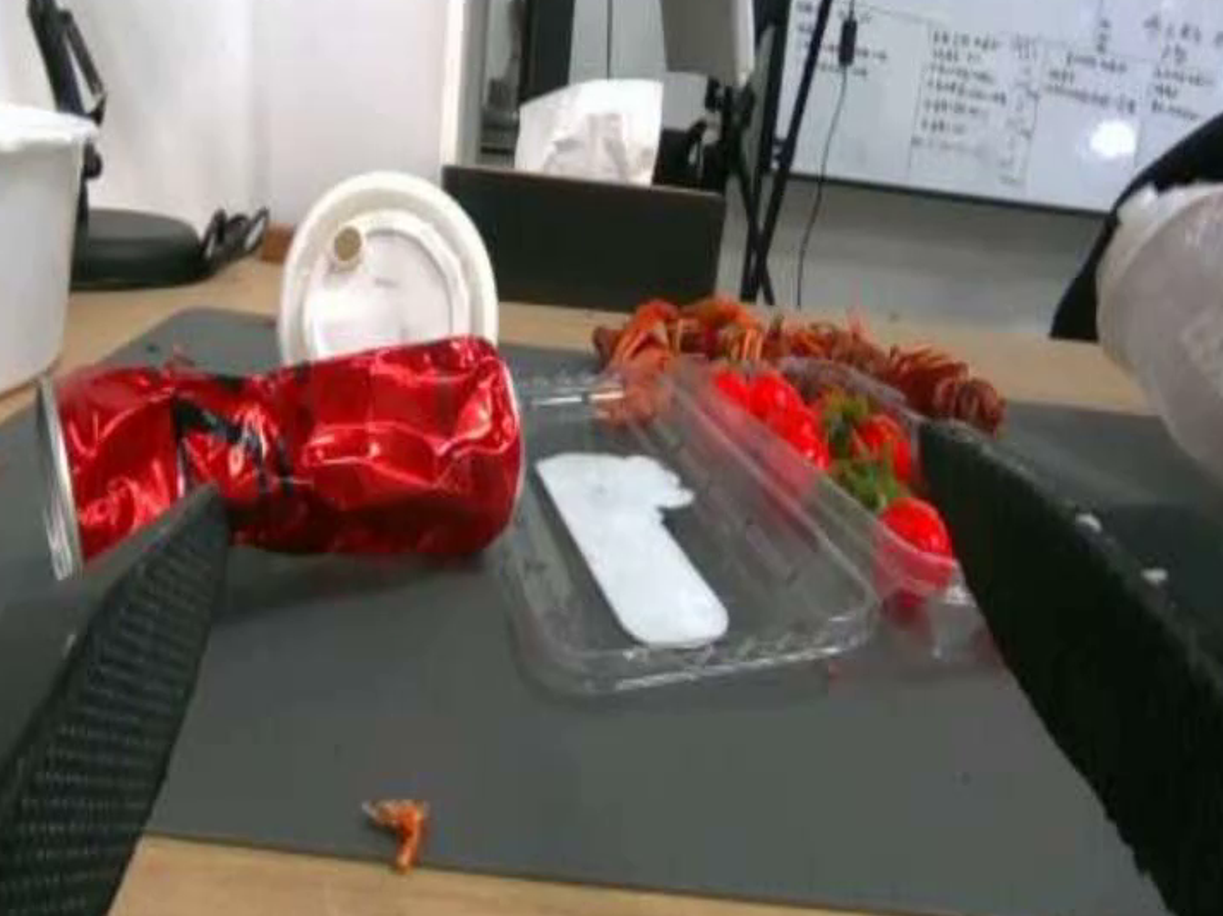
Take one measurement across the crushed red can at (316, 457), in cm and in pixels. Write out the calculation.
Physical size: about 12.8 cm
Opposite edges: (49, 479), (521, 441)
Size in the image = sqrt((521 - 49)^2 + (479 - 441)^2) = 474 px
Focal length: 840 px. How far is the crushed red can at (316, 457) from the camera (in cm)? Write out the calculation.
Depth = focal length * physical size / size in the image = 840 * 12.8 / 474 = 22.7 cm
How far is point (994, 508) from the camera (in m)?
0.103
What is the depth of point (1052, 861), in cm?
17.7
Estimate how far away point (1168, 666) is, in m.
0.078
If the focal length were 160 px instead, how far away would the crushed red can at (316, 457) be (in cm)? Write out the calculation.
Depth = focal length * physical size / size in the image = 160 * 12.8 / 474 = 4.3 cm
